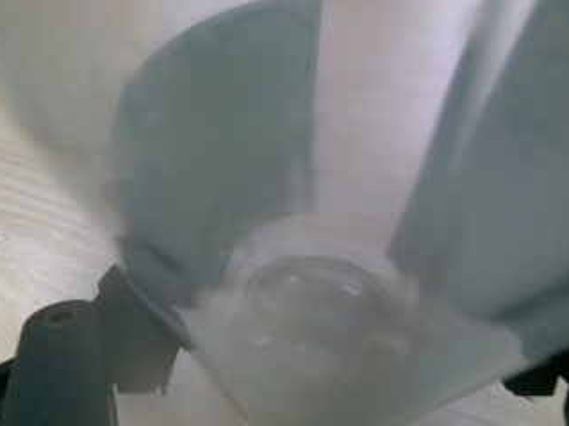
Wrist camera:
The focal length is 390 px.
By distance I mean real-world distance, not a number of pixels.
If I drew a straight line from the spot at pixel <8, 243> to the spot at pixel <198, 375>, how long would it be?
They're about 10.1 cm apart.

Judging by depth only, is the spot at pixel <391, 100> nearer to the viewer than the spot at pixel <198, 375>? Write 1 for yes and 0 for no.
0

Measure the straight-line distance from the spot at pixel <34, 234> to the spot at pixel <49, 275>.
roughly 2.2 cm

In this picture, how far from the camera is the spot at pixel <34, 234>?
Roughly 15.5 cm from the viewpoint.

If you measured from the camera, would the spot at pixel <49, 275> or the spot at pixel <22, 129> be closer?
The spot at pixel <49, 275> sits closer.

